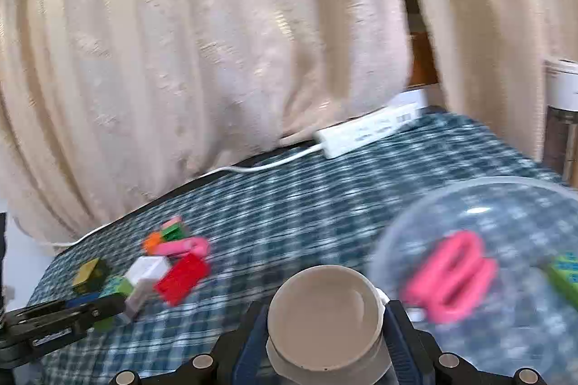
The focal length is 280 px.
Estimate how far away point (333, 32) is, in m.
0.382
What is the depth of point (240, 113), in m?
0.427
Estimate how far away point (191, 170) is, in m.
0.541
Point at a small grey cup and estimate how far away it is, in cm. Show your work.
Location: (324, 324)
Edges: (268, 337), (382, 328)
Size in the image = √((382 - 268)² + (337 - 328)²) = 114 px
Real size ≈ 4.6 cm
Distance = focal length × real size / size in the image = 280 × 4.6 / 114 = 11.3 cm
